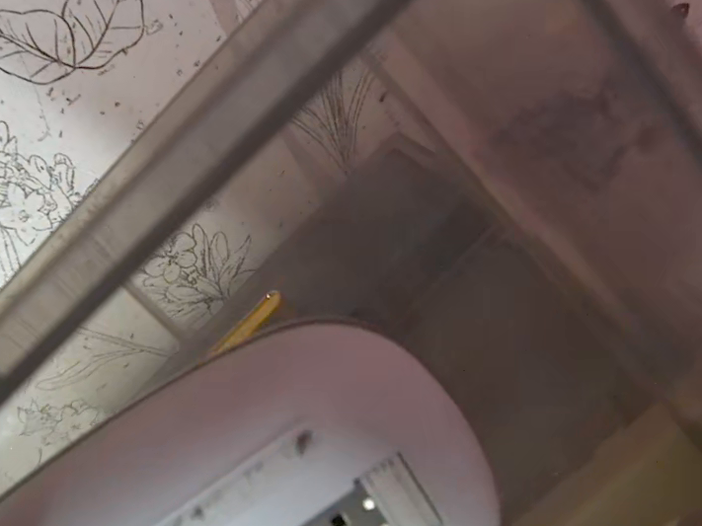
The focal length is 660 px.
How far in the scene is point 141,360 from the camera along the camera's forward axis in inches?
11.23

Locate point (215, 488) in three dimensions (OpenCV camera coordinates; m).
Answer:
(-0.020, 0.030, 0.095)

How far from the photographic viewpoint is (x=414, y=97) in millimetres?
279

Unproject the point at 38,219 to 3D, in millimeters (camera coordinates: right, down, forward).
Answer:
(-126, -16, 250)

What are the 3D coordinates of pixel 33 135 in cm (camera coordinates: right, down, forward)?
(-12.3, -4.6, 23.8)

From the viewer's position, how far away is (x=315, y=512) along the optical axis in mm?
102

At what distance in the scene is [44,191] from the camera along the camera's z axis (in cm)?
24.7

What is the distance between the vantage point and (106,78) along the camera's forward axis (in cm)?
23.9

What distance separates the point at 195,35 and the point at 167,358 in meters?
0.131

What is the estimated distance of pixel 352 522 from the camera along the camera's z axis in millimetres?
105

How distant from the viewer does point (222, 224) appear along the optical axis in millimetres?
273

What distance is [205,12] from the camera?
0.793 ft

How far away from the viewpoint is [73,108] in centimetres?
23.9
